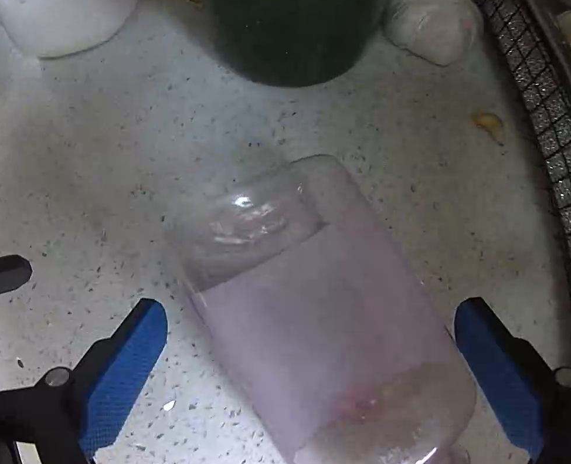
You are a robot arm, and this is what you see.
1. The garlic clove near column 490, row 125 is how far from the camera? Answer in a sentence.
Along the camera's viewing axis, the garlic clove near column 490, row 125 is 7.2 in out.
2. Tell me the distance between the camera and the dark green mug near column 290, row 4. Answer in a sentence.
From the viewpoint of this photo, the dark green mug near column 290, row 4 is 4.9 in away.
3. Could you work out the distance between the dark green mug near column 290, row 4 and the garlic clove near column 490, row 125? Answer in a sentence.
Measured in 3D, the distance from the dark green mug near column 290, row 4 to the garlic clove near column 490, row 125 is 5.5 in.
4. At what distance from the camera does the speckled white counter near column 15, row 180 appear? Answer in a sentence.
Along the camera's viewing axis, the speckled white counter near column 15, row 180 is 6.7 in out.
